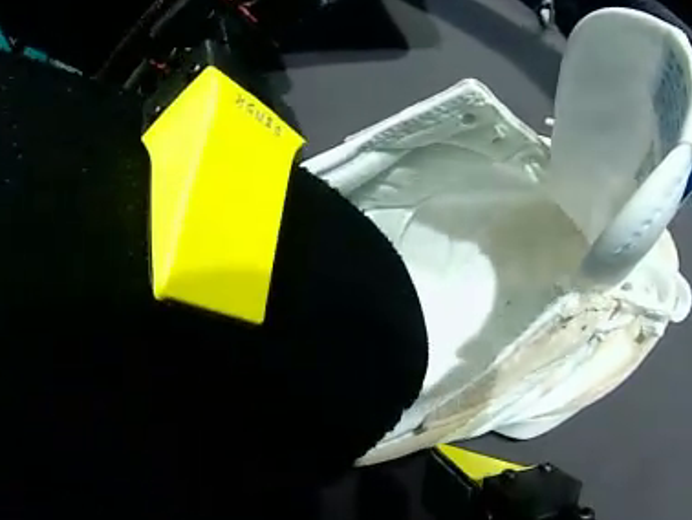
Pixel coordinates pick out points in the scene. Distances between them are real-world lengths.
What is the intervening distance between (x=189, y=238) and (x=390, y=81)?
0.268 meters

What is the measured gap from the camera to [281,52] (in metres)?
0.287

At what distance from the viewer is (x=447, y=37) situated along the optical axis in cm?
32.6

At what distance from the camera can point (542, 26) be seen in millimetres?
389

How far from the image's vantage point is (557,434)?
0.167 meters

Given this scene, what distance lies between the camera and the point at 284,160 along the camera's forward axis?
0.229ft

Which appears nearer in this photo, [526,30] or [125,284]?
[125,284]

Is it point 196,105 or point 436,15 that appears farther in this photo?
point 436,15

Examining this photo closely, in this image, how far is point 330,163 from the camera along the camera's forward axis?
11.3 centimetres

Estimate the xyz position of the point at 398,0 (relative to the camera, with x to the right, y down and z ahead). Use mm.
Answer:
(65, -290, 359)

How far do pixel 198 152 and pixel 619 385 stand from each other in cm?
24.3

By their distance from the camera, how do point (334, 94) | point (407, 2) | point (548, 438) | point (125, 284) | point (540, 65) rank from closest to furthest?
point (125, 284), point (548, 438), point (334, 94), point (540, 65), point (407, 2)

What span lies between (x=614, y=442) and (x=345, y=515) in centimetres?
16.0

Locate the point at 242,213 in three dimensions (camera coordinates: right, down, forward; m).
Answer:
(-0.017, -0.008, 0.061)

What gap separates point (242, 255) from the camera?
6.1 cm

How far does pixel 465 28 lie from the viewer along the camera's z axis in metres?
0.343

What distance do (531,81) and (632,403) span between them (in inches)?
11.10

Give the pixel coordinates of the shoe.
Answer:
(628,147)
